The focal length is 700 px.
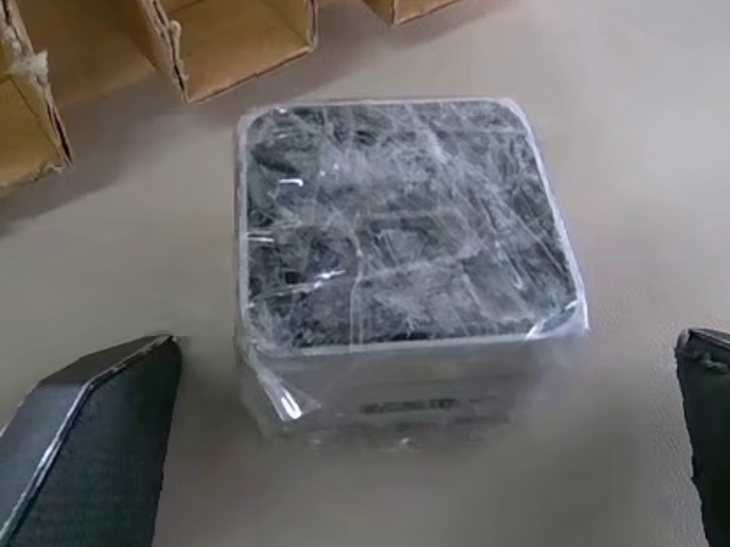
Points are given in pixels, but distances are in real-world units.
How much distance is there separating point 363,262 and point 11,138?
6.7 centimetres

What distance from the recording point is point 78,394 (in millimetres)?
72

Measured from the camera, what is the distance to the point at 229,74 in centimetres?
12.4

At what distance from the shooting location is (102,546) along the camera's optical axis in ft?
0.240

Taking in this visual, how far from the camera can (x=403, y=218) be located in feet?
0.296

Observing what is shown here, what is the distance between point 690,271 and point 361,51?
0.250 feet

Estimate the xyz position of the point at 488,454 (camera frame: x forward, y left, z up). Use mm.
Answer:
(98, -18, -26)

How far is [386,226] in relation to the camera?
0.089 metres

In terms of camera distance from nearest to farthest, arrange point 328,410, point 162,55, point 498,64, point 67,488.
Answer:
point 67,488 → point 328,410 → point 162,55 → point 498,64

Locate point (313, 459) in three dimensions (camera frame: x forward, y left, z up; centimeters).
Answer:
(9.7, 0.7, -2.6)

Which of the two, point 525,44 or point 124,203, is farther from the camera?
point 525,44

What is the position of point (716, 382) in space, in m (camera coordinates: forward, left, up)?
(0.085, -0.044, -0.014)

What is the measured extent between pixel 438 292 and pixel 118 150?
0.071 m

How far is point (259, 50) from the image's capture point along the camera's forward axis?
0.419 feet

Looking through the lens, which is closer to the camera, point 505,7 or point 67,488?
point 67,488

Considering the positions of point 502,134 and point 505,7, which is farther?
point 505,7

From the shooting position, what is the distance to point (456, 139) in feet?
0.326

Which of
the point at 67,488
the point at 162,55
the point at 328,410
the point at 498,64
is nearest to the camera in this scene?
the point at 67,488

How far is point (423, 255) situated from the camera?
8.7 centimetres

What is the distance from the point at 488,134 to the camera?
10.1 cm

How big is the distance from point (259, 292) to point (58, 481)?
0.029 meters

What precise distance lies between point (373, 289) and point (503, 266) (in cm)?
1.7
